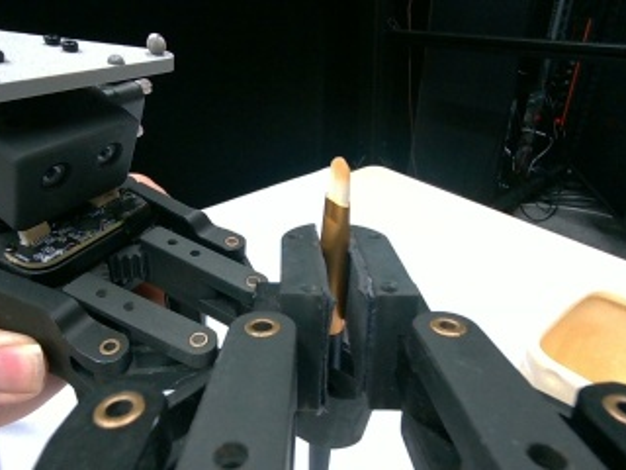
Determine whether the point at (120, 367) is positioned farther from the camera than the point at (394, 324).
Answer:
yes
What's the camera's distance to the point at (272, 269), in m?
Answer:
Around 0.461 m.
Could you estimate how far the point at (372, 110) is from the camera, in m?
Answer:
It's roughly 1.375 m from the lens.
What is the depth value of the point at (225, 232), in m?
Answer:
It's 0.155 m away.
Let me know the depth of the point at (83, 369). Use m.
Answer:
Around 0.111 m.
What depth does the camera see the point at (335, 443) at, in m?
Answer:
Roughly 0.103 m from the viewpoint.
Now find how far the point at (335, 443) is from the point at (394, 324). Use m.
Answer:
About 0.043 m.
